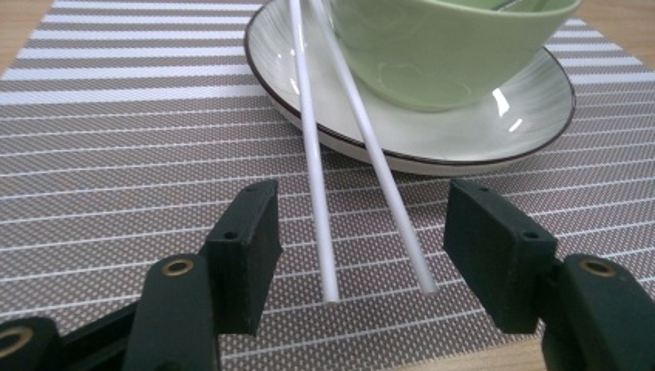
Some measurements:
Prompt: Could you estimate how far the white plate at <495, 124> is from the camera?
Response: ~18.7 cm

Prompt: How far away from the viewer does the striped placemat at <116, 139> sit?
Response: ~16.5 cm

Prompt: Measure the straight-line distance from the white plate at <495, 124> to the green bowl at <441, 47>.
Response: ~7.3 cm

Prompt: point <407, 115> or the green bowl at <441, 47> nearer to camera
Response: the green bowl at <441, 47>

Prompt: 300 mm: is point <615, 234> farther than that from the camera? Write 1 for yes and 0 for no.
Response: 0

